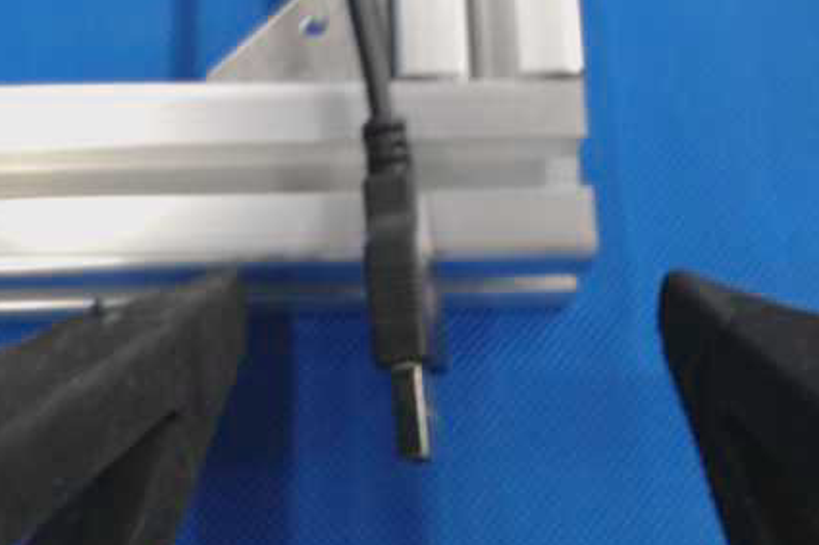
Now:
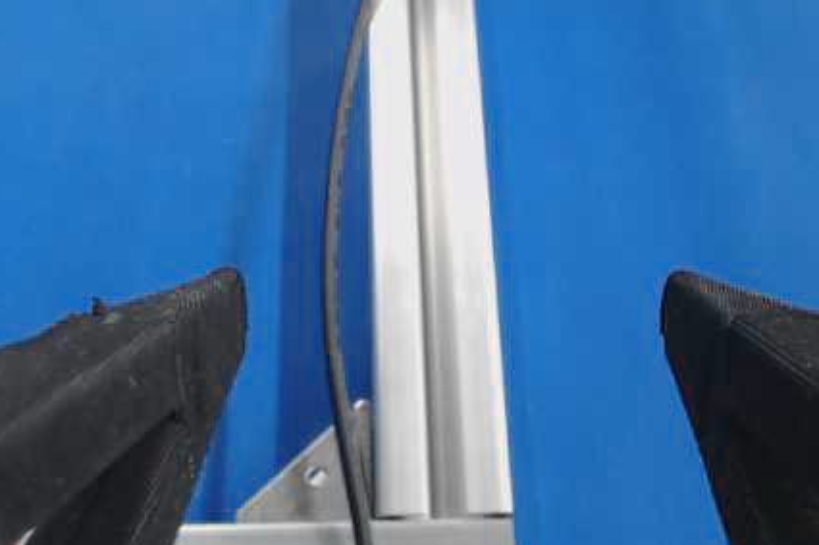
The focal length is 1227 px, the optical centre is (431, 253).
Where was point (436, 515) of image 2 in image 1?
[478, 74]
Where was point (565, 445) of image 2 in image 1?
[645, 5]
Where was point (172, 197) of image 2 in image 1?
out of view
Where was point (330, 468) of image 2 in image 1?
[334, 17]
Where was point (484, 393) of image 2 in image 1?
out of view
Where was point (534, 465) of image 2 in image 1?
[605, 29]
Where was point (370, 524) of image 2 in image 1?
[389, 85]
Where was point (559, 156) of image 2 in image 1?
out of view
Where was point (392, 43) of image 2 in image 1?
out of view
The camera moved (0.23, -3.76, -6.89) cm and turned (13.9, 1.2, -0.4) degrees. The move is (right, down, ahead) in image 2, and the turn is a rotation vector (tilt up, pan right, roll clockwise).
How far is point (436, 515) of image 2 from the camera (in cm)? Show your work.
Match in image 1: (478, 74)
Lens distortion: small
With the camera's turn undone = (478, 74) rotated by (-13.9, -1.2, 0.4) degrees = (452, 374)
Disparity in y = 374 − 515 = -141 px
Pixels from centre = 374 − 253 = 121 px
Depth = (focal length × move down − pixels from centre × move ahead) / disparity = (1227 × (-3.76) − 121 × (-6.89)) / (-141) = (-4613.52 − (-833.69)) / (-141) = -3779.83 / (-141) = 26.8 cm
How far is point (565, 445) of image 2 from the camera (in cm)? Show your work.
Match in image 1: (645, 5)
Lens distortion: small
With the camera's turn undone = (645, 5) rotated by (-13.9, -1.2, 0.4) degrees = (615, 308)
Disparity in y = 308 − 445 = -137 px
Pixels from centre = 308 − 253 = 55 px
Depth = (focal length × move down − pixels from centre × move ahead) / disparity = (1227 × (-3.76) − 55 × (-6.89)) / (-137) = (-4613.52 − (-378.95)) / (-137) = -4234.57 / (-137) = 30.9 cm
